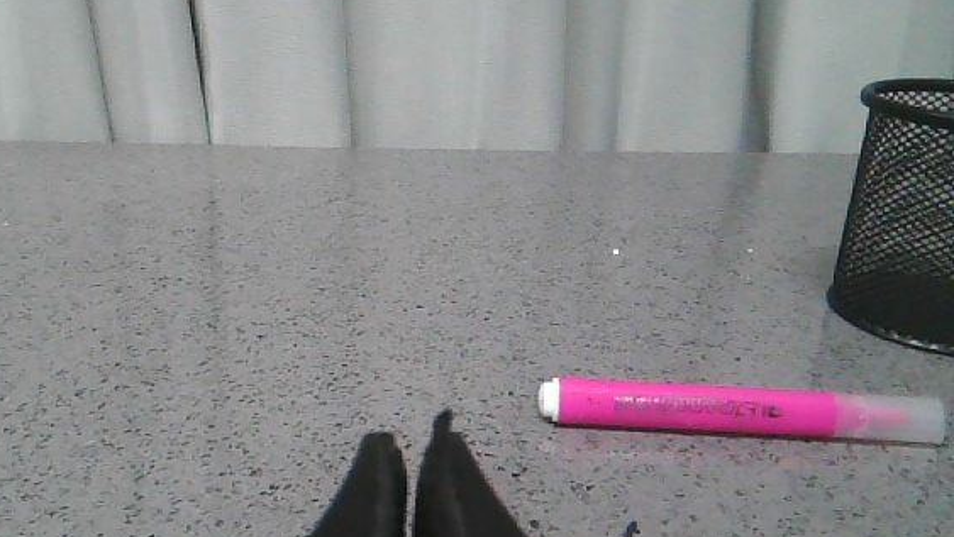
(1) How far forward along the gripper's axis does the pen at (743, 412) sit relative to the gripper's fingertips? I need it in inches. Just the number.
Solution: 5.7
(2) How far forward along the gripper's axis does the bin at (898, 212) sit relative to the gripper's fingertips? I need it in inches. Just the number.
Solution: 8.8
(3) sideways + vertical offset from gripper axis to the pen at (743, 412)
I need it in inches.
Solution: right: 4.4; down: 3.0
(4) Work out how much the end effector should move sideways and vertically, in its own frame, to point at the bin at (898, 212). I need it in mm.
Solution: right: 199; down: 32
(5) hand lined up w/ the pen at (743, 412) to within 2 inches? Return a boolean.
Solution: False
